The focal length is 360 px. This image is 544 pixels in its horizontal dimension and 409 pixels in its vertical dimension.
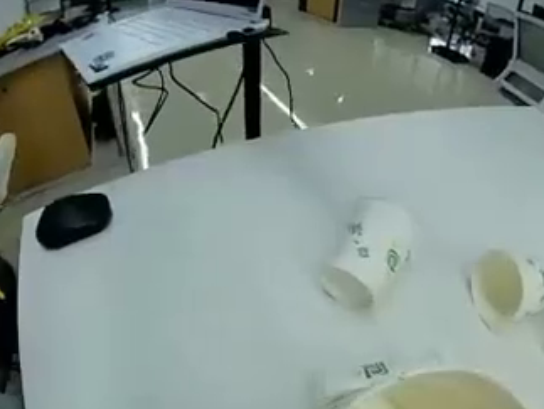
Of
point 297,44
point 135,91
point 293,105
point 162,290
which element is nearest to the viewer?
point 162,290

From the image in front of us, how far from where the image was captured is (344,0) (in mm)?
3961

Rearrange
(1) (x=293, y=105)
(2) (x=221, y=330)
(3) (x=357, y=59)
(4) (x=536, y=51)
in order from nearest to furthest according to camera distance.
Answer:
(2) (x=221, y=330)
(4) (x=536, y=51)
(1) (x=293, y=105)
(3) (x=357, y=59)

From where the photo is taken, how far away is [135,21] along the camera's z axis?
1.921 ft

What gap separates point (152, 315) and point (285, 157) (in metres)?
0.276

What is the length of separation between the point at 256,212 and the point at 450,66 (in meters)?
3.959

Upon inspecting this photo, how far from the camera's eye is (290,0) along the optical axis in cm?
548.7

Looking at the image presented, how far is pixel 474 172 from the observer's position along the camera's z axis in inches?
18.97

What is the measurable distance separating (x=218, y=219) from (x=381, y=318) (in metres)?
0.201

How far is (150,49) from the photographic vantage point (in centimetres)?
41.9

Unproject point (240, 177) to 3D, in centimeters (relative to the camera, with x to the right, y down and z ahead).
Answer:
(-4.0, -3.4, 44.3)

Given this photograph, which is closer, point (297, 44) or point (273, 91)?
point (273, 91)

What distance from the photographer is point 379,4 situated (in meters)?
4.132

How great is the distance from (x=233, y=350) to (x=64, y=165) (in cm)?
175.1

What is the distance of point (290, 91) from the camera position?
97.14 inches

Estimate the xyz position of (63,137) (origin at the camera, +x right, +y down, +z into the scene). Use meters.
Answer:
(-1.041, -0.372, 1.535)

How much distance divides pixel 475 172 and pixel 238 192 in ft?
1.179

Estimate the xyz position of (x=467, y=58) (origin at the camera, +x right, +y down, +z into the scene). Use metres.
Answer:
(2.301, -1.890, 3.592)

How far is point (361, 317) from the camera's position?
29.5cm

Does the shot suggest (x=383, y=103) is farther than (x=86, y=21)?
Yes

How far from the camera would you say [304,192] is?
423 mm

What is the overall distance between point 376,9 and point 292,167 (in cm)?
477.4

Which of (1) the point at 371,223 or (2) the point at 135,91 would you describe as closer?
(1) the point at 371,223
